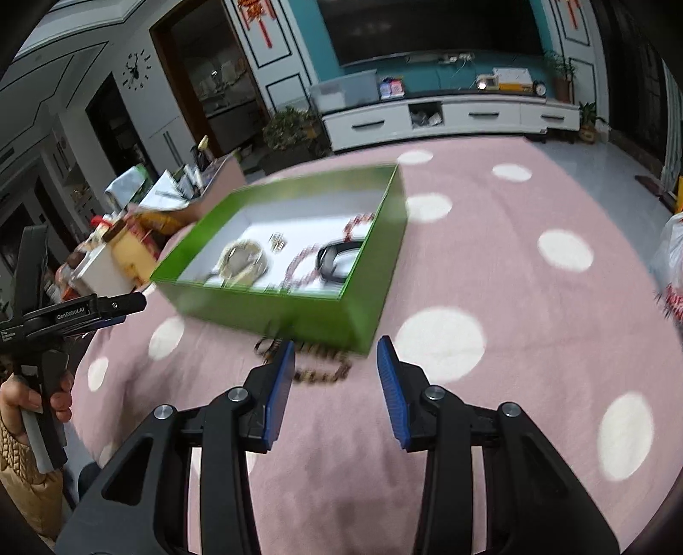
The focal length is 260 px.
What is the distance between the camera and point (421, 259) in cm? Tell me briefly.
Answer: 26.2 cm from the camera.
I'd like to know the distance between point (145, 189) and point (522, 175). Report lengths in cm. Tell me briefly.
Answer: They're about 91.2 cm apart.
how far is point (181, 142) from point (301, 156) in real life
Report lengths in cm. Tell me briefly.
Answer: The distance is about 159.7 cm.
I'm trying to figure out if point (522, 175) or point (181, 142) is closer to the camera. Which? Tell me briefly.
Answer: Point (522, 175) is the nearer one.
